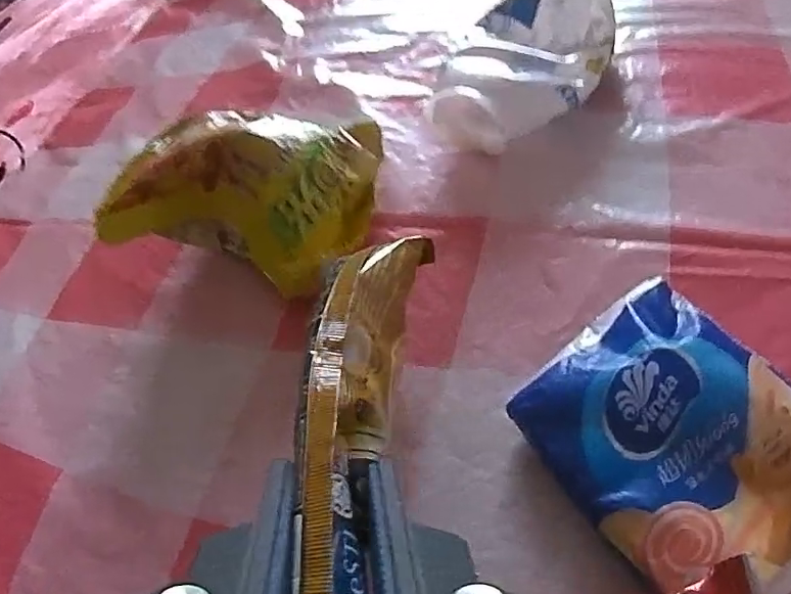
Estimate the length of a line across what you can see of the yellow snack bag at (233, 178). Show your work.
Real size ~ 7.9 cm
Endpoints: (141, 150), (370, 221)
Size in the image = sqrt((370 - 141)**2 + (221 - 150)**2) = 240 px
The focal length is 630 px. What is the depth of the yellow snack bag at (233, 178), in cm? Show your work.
Depth = focal length * real size / size in the image = 630 * 7.9 / 240 = 20.7 cm
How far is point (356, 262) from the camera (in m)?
0.154
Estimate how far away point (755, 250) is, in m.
0.153
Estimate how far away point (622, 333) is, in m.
0.137
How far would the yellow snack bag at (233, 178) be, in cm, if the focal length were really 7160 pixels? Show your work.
Depth = focal length * real size / size in the image = 7160 * 7.9 / 240 = 235.7 cm
